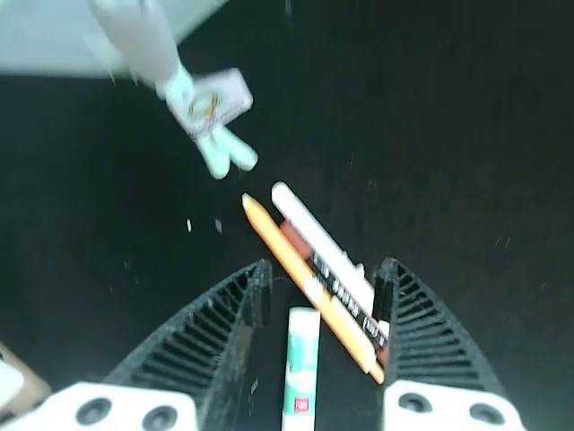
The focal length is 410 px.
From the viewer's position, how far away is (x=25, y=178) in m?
0.305

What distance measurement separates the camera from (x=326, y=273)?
0.281m

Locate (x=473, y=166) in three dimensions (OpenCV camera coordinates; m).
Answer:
(0.136, -0.031, 0.295)

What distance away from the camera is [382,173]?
29.5 centimetres

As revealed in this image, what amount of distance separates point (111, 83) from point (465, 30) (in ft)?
0.904

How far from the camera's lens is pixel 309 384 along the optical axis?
0.268 meters

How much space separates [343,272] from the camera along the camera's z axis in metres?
0.281

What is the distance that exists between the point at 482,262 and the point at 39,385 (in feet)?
1.026

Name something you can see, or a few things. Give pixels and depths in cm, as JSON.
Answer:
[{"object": "orange pencil", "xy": [300, 274], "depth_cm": 28.1}, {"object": "teal-and-white glue stick", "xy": [302, 364], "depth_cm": 26.8}, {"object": "small tag", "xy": [216, 102], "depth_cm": 30.9}]

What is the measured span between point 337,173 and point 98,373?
0.217 m

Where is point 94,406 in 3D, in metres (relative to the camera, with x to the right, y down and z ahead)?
(-0.035, 0.036, 0.075)

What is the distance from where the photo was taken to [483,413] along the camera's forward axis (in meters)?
0.073

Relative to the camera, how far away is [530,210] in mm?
288

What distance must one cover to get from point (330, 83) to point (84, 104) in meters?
0.189

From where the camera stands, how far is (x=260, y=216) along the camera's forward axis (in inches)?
11.52
